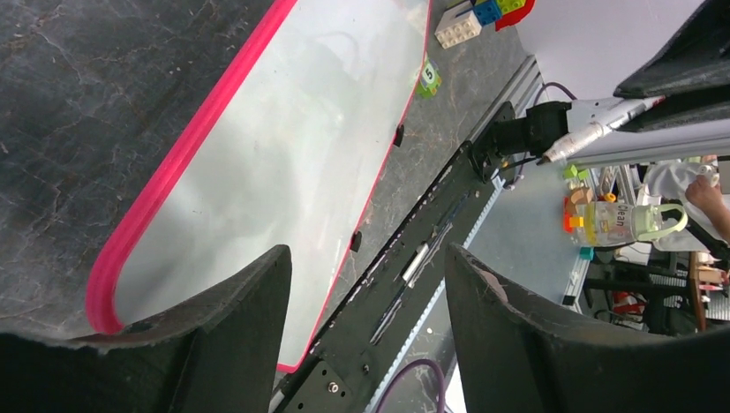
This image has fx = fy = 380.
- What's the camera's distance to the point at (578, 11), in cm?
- Roughly 76.3 cm.
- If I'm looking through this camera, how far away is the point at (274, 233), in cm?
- Roughly 22.2 cm.
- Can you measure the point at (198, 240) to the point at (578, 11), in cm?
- Roughly 89.3 cm.
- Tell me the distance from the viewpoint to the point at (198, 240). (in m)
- Roughly 0.148 m.
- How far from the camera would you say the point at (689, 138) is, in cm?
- Roughly 71.6 cm.
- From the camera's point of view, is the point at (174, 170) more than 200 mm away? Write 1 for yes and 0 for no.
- 0
